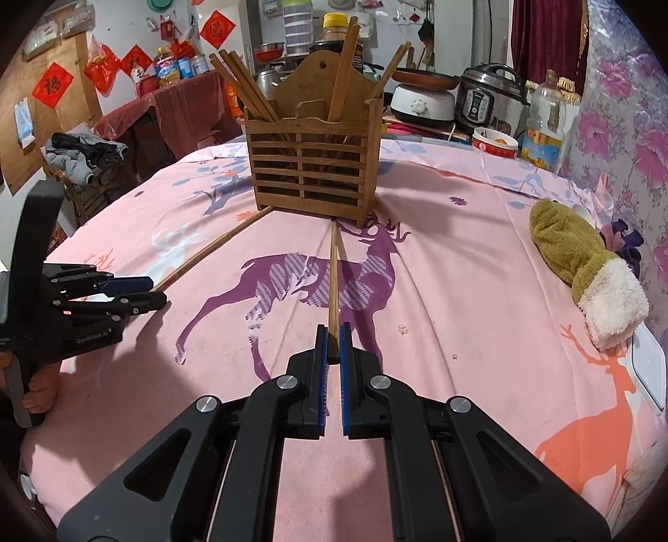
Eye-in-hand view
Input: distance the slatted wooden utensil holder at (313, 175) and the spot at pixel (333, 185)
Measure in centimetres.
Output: 2.4 cm
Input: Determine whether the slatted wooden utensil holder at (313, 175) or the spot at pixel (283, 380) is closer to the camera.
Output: the spot at pixel (283, 380)
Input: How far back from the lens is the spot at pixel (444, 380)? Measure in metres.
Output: 0.145 m
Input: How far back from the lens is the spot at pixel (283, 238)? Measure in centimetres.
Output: 26.6 cm
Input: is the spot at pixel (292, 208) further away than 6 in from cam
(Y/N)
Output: Y
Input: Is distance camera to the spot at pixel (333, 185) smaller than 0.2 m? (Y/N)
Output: N
